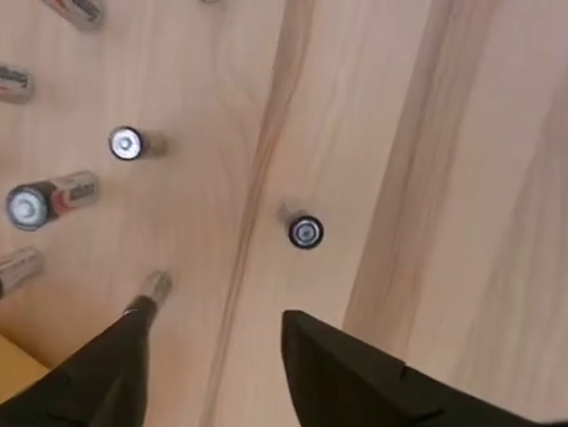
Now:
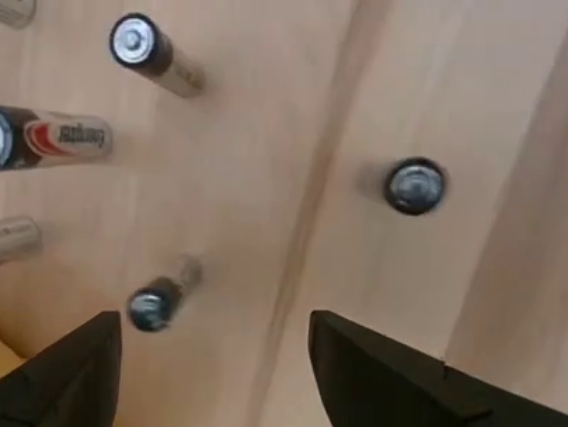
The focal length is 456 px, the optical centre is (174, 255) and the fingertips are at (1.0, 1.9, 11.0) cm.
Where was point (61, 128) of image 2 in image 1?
[70, 191]
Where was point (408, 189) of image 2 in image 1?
[302, 234]
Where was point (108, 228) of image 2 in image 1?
[97, 252]
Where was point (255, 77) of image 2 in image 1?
[204, 144]
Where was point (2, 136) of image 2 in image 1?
[39, 207]
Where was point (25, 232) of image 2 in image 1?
[35, 260]
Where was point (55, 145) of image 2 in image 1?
[67, 204]
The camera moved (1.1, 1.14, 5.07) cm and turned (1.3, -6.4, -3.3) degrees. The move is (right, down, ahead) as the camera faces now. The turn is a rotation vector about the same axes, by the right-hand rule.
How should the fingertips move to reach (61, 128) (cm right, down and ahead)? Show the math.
Same point in image 1: (70, 191)
Lens distortion: small
Without the rotation = (70, 191) rotated by (-1.3, 6.4, 3.3) degrees = (126, 198)
Parallax in y = 198 - 128 = 70 px
Pixels from centre = 198 - 255 = -57 px
Depth = (focal length · move down - pixels from centre · move ahead) / parallax = (456 · 1.14 - (-57) · 5.07) / 70 = (519.84 - (-288.99)) / 70 = 808.83 / 70 = 11.6 cm
Right of the camera = (x - centre x) · depth / focal length = (61 - 174) · 11.6 / 456 = -2.9 cm
Down from the camera = (y - centre y) · depth / focal length = (128 - 255) · 11.6 / 456 = -3.2 cm
From the fingertips = (right, down, depth) - fingertips = (-2.9, -3.2, 11.6) - (1.0, 1.9, 11.0) = (-3.9, -5.1, 0.6) cm
Is that point where the fingertips would close? no
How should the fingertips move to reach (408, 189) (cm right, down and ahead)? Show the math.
Same point in image 1: (302, 234)
Lens distortion: small
Without the rotation = (302, 234) rotated by (-1.3, 6.4, 3.3) degrees = (360, 253)
Parallax in y = 253 - 189 = 64 px
Pixels from centre = 253 - 255 = -2 px
Depth = (focal length · move down - pixels from centre · move ahead) / parallax = (456 · 1.14 - (-2) · 5.07) / 64 = (519.84 - (-10.14)) / 64 = 529.98 / 64 = 8.3 cm
Right of the camera = (x - centre x) · depth / focal length = (408 - 174) · 8.3 / 456 = 4.3 cm
Down from the camera = (y - centre y) · depth / focal length = (189 - 255) · 8.3 / 456 = -1.2 cm
From the fingertips = (right, down, depth) - fingertips = (4.3, -1.2, 8.3) - (1.0, 1.9, 11.0) = (3.3, -3.1, -2.7) cm
Is that point where the fingertips would close? no
